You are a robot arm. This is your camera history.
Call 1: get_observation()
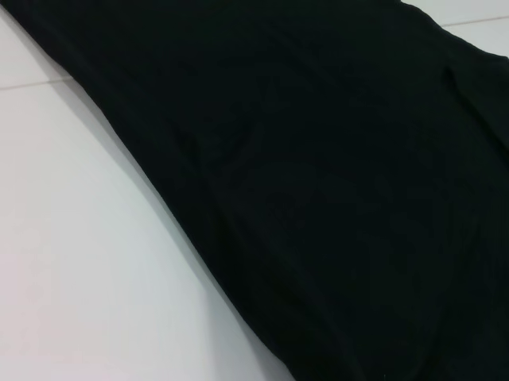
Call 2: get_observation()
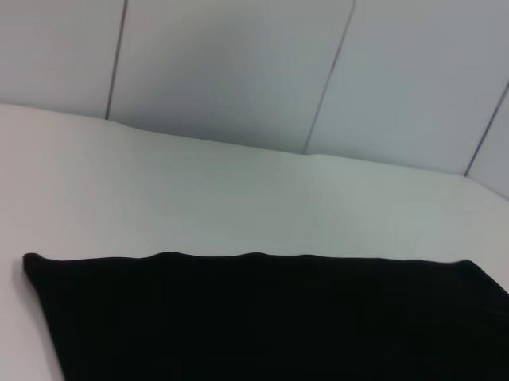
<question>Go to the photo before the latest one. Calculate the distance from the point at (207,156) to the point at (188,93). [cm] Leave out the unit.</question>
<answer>8.3</answer>
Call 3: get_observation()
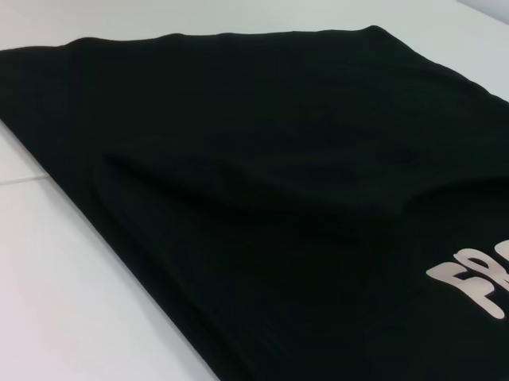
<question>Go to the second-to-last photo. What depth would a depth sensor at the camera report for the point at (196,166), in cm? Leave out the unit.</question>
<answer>71.0</answer>
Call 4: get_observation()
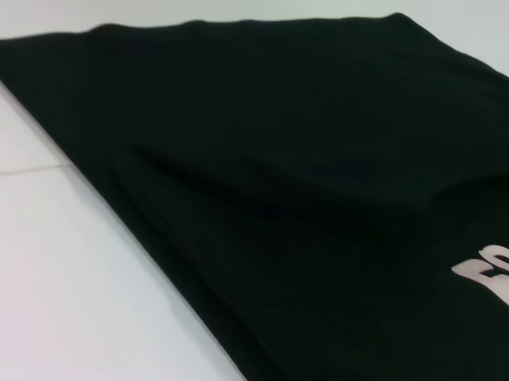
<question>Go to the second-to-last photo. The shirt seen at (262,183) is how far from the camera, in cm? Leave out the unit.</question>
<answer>31.8</answer>
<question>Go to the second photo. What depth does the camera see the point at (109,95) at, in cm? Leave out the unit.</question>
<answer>78.0</answer>
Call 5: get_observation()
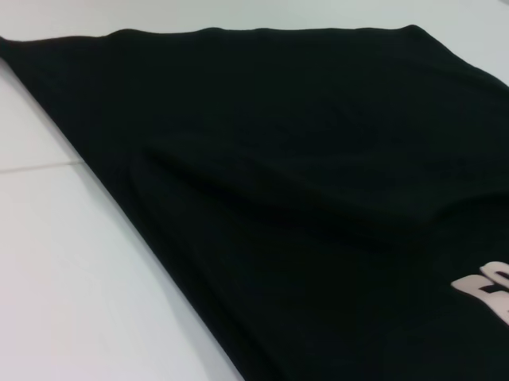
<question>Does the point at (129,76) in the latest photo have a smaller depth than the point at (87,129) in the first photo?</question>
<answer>no</answer>
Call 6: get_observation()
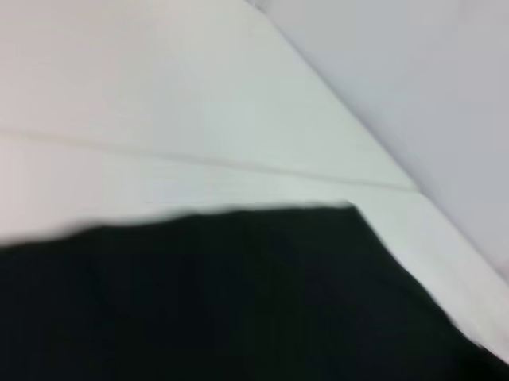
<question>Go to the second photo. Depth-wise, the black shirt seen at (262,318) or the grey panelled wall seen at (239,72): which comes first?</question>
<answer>black shirt</answer>
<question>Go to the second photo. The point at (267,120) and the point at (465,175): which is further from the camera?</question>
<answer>point at (465,175)</answer>
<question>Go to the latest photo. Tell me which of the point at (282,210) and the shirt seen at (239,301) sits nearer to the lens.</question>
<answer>shirt seen at (239,301)</answer>
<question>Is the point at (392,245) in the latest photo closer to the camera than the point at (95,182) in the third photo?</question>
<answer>no</answer>
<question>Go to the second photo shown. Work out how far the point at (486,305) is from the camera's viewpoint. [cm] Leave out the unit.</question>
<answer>54.1</answer>
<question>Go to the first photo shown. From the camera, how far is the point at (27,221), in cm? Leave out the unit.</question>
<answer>27.8</answer>
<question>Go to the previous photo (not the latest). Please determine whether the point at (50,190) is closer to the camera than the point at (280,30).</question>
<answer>yes</answer>
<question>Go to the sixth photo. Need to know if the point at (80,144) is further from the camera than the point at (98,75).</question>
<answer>no</answer>
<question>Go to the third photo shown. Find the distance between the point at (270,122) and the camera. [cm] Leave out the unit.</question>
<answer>41.3</answer>
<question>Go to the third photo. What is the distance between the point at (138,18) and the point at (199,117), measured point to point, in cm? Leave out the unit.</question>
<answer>21.6</answer>
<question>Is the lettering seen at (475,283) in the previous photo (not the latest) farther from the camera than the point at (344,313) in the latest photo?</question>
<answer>no</answer>
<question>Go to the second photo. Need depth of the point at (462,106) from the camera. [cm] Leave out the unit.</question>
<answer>100.0</answer>
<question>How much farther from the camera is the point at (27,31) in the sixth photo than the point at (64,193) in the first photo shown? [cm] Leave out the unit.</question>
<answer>15.3</answer>
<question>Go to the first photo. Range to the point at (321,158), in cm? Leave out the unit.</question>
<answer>38.1</answer>
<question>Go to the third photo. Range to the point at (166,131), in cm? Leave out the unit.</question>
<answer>36.9</answer>
